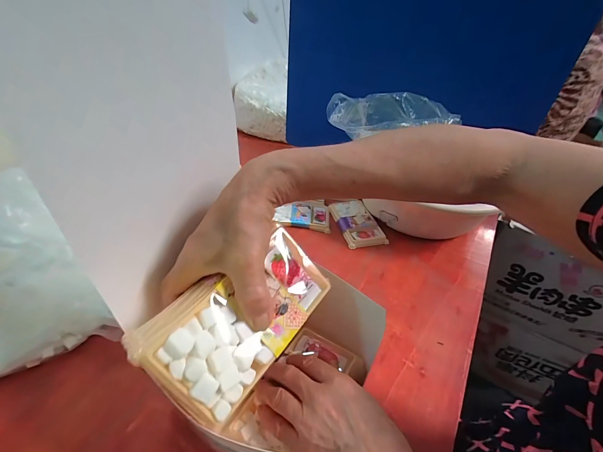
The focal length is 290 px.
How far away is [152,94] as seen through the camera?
152.5cm

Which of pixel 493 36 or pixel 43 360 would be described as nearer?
pixel 43 360

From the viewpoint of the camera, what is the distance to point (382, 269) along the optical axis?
1.655ft

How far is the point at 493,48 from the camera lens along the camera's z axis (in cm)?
47.7

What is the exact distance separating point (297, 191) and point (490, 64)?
522mm

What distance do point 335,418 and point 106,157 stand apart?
1752mm

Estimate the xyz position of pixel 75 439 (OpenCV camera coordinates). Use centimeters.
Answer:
(-23.0, 21.8, 29.5)

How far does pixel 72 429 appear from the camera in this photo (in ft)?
0.991

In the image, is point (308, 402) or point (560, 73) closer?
point (308, 402)

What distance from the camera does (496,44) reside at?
1.536 feet

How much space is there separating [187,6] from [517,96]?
127.7 centimetres

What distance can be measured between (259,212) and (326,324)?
18.5 cm

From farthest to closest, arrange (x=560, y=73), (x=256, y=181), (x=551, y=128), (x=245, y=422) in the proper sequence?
(x=551, y=128) → (x=560, y=73) → (x=245, y=422) → (x=256, y=181)

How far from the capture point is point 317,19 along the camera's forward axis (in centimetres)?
61.2

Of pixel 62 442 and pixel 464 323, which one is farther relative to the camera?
pixel 464 323

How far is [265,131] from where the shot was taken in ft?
3.065

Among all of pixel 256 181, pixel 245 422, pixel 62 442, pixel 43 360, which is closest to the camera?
pixel 256 181

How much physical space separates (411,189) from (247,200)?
0.129 meters

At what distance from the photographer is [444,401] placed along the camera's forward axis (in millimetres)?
346

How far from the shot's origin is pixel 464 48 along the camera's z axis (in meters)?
0.464

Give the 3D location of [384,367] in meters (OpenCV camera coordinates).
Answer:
(0.106, 0.182, 0.373)

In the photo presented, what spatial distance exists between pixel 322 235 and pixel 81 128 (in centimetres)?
158.2

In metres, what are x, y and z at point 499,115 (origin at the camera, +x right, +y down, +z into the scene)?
(0.453, -0.252, 0.664)
